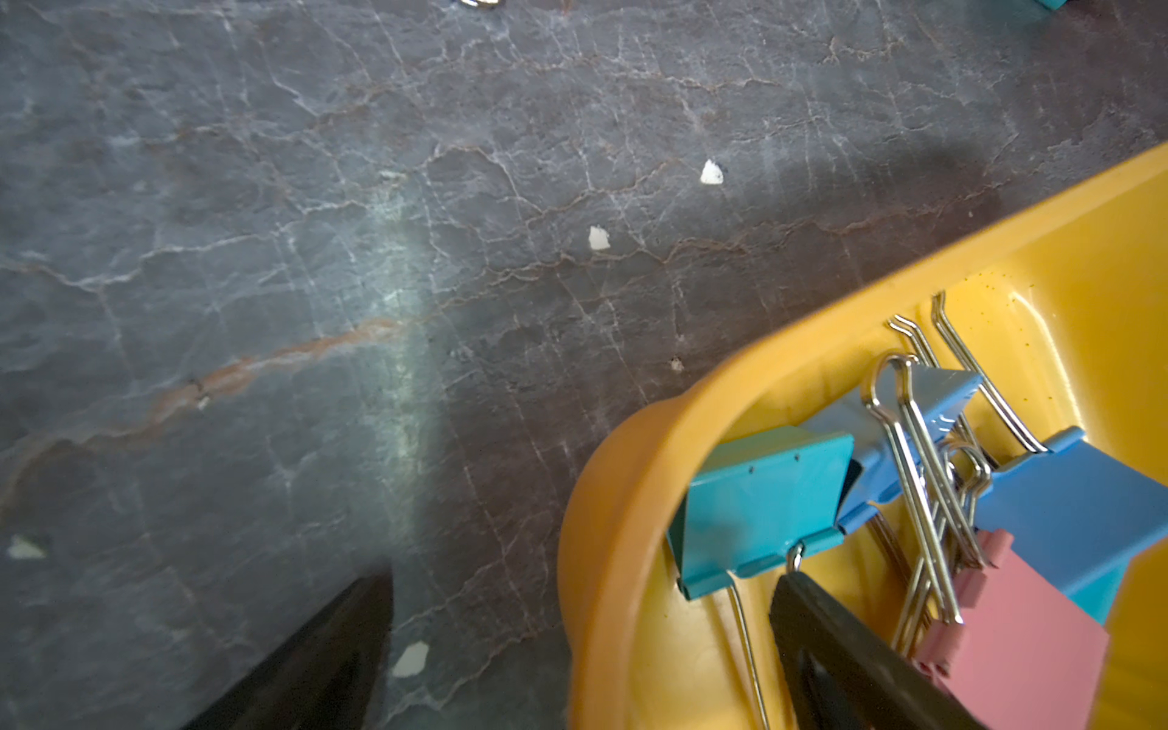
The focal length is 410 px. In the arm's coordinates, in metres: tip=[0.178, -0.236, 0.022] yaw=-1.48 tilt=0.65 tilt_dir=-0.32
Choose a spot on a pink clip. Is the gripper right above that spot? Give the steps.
Pink clip: pixel (1019, 662)
Where the gripper would land: (561, 566)
Gap right in the image ≈ 0.119 m
Gap up in the image ≈ -0.025 m
Image right, in the arm's axes = (cos(yaw), sin(yaw)) = (cos(-1.48), sin(-1.48)) = (0.091, -0.996)
Image up, in the arm's axes = (-sin(yaw), cos(yaw)) = (0.996, 0.091)
Move = gap right · image right + gap up · image up = 0.119 · (0.091, -0.996) + (-0.025) · (0.996, 0.091) = (-0.014, -0.121) m
Goal = tip + move = (0.178, -0.236) + (-0.014, -0.121) = (0.164, -0.357) m
Distance to move = √((-0.014)² + (-0.121)²) = 0.122 m
Lined up (within 0.02 m)? 0.122 ≥ 0.02, so no
